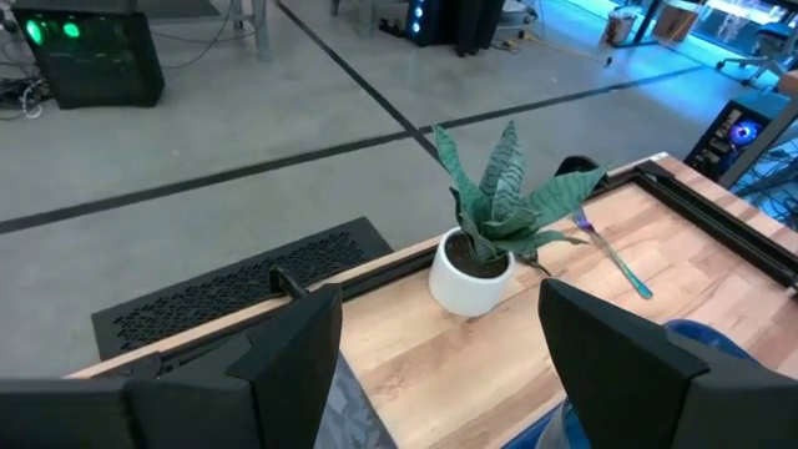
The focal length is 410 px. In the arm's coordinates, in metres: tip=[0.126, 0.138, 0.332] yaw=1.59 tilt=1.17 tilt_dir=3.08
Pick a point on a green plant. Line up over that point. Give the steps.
Green plant: pixel (480, 251)
Where the gripper would land: below the picture
Gap right in the picture ≈ 0.123 m
Gap up in the picture ≈ 0.260 m
Picture right, in the arm's axes = (cos(yaw), sin(yaw)) = (cos(1.59), sin(1.59)) = (-0.019, 1.000)
Picture up, in the arm's axes = (-sin(yaw), cos(yaw)) = (-1.000, -0.019)
Move = gap right × picture right + gap up × picture up = 0.123 × (-0.019, 1.000) + 0.260 × (-1.000, -0.019) = (-0.262, 0.118) m
New position = tip + move = (0.126, 0.138) + (-0.262, 0.118) = (-0.136, 0.256) m
Length of the move = √((-0.262)² + 0.118²) = 0.287 m
Lined up already (within 0.02 m)? 0.287 ≥ 0.02, so no
